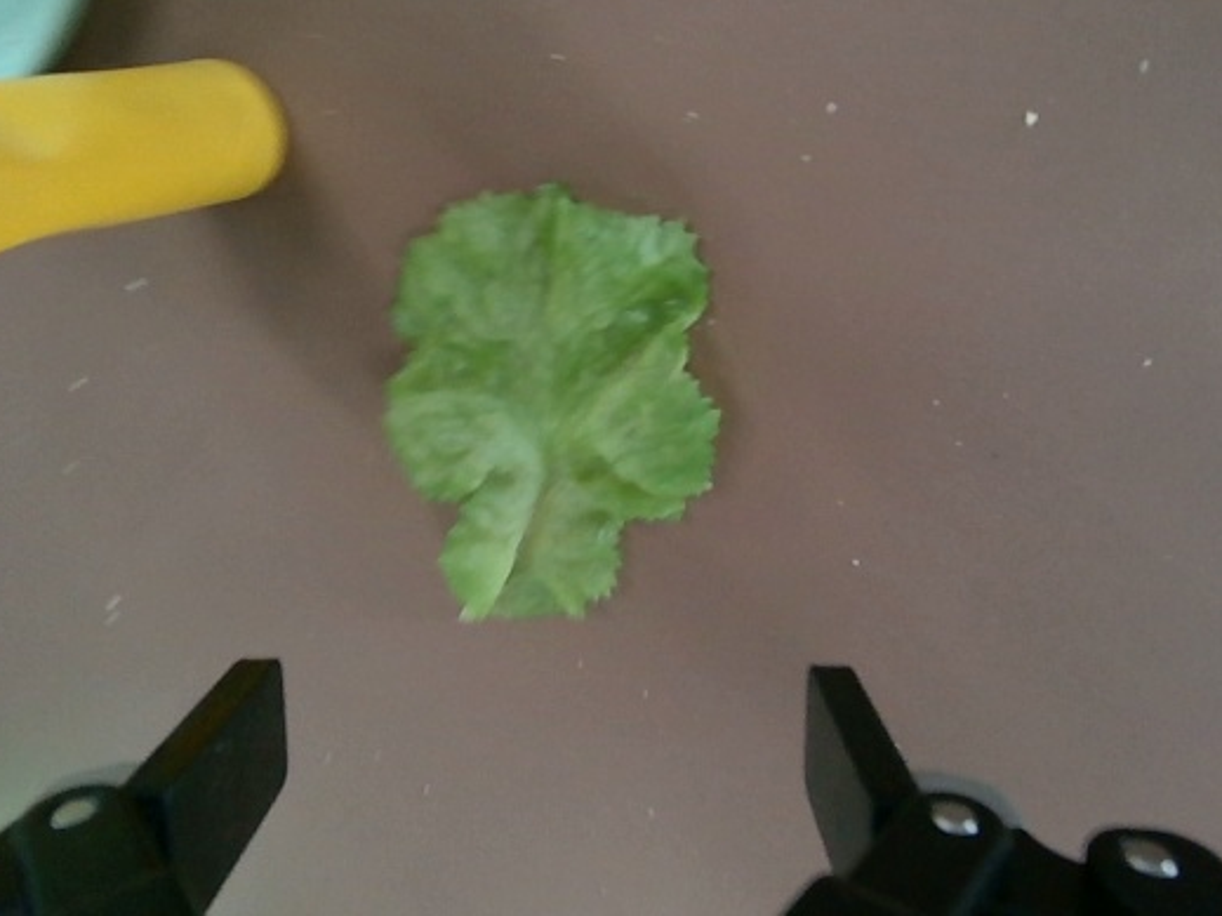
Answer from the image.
(1) Estimate the physical length of the lettuce leaf from the picture. (Unit: m) Just the number.
Solution: 0.153
(2) need distance the lettuce leaf at (x=552, y=399) to the yellow bottle at (x=57, y=175)
(Unit: m) Just the number.
Solution: 0.153
(3) From the camera's point of view, which is nearer: the yellow bottle or the lettuce leaf?
Solution: yellow bottle
